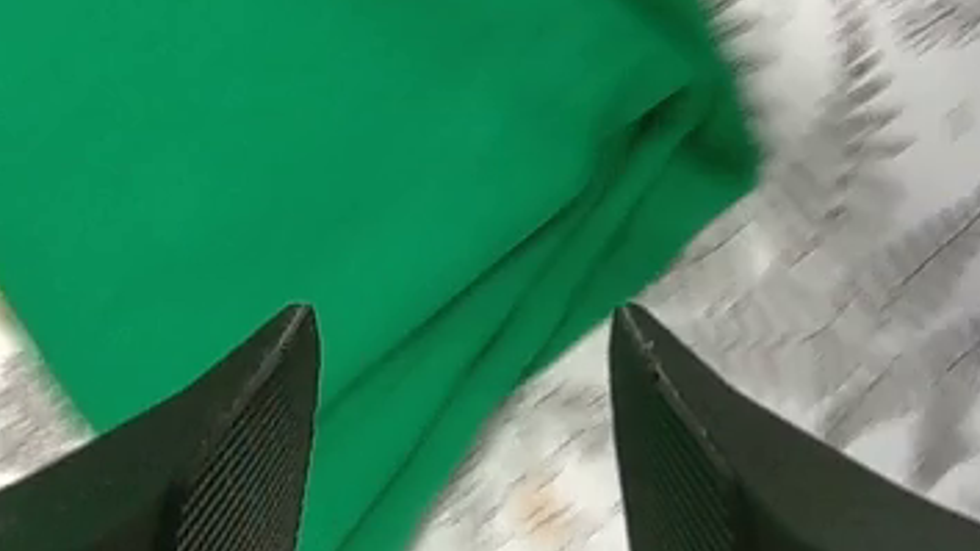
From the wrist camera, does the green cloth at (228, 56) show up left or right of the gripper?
left
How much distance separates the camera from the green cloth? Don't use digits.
twenty-seven centimetres
